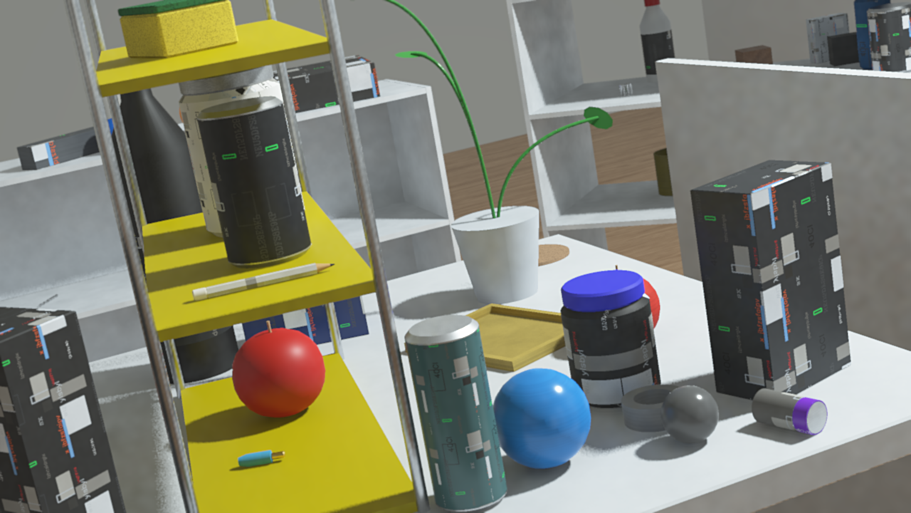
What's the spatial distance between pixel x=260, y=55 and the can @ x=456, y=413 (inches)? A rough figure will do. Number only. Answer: 11
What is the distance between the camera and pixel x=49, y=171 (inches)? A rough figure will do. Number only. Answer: 87
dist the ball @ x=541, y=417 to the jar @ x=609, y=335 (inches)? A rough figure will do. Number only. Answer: 5
